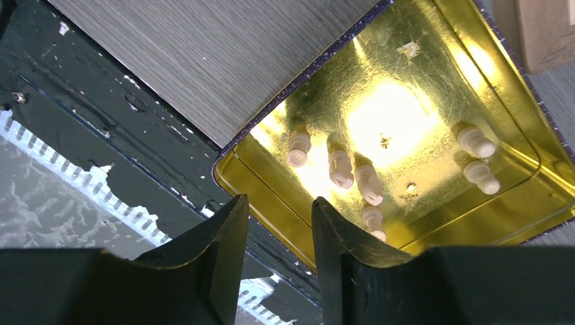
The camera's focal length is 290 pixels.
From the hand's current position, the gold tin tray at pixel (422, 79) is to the right.
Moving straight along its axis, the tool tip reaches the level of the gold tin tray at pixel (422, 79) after 8.9 centimetres.
